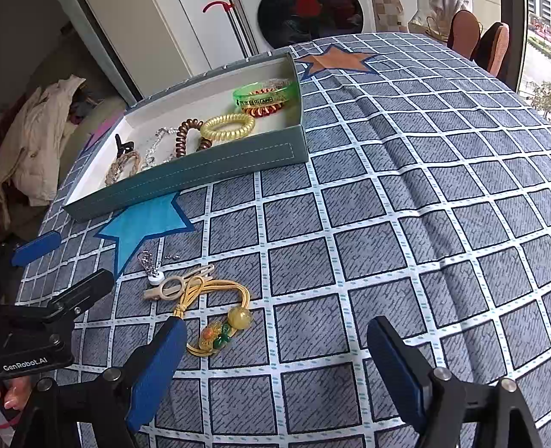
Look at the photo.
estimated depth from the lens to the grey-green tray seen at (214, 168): 21cm
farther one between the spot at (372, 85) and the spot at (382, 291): the spot at (372, 85)
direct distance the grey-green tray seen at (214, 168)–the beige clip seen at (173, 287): 10cm
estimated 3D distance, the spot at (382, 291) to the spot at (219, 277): 10cm
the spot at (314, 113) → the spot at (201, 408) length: 27cm
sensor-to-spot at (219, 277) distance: 17cm
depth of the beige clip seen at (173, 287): 17cm
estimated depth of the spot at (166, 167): 21cm
